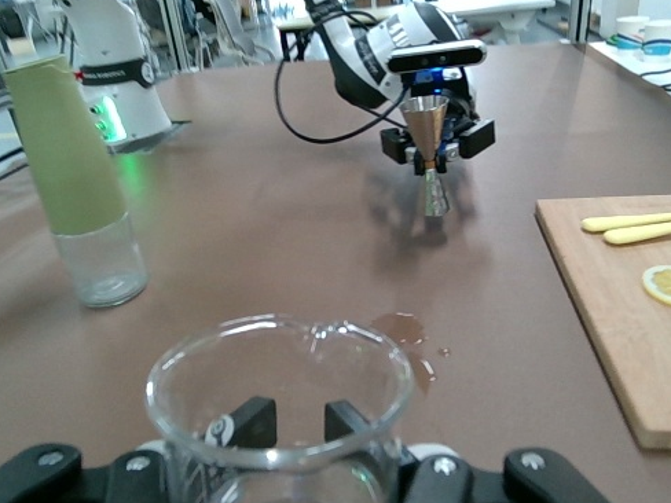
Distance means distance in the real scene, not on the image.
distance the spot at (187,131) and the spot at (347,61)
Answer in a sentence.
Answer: The spot at (347,61) lies at a distance from the spot at (187,131) of about 0.495 metres.
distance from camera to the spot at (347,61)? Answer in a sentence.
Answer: The depth at the spot at (347,61) is 0.660 metres.
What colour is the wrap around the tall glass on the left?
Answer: The wrap is a pale yellowish green.
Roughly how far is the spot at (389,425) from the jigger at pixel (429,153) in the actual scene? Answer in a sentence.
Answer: The real-world distance between the spot at (389,425) and the jigger at pixel (429,153) is approximately 0.421 metres.
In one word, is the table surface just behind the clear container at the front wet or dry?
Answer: Wet
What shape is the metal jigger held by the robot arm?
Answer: It is shaped like an hourglass, with two cones joined at their narrow ends.
